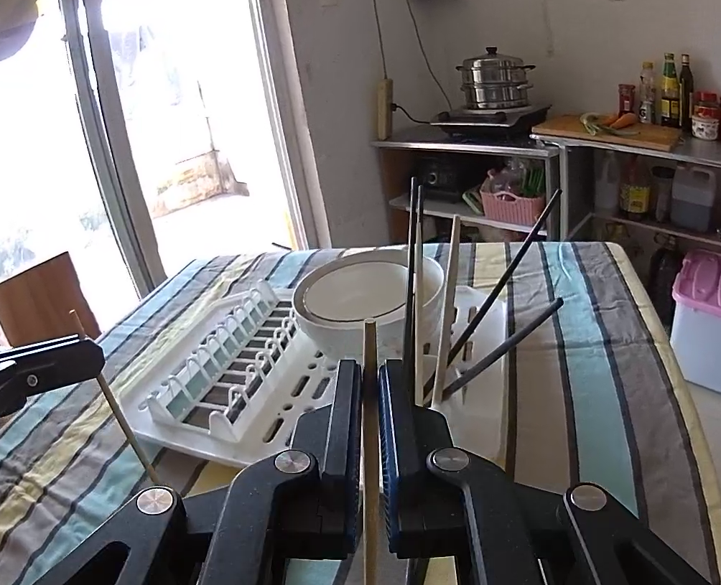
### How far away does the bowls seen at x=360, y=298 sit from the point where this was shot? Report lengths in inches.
18.5 in.

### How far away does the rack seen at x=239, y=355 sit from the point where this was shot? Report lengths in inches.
19.8 in.

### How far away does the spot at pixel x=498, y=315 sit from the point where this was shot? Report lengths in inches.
18.7 in.

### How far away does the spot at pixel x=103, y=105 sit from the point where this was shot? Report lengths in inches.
41.2 in.

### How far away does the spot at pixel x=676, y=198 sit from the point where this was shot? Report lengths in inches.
46.7 in.

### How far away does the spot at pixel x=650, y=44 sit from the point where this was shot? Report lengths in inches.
43.7 in.

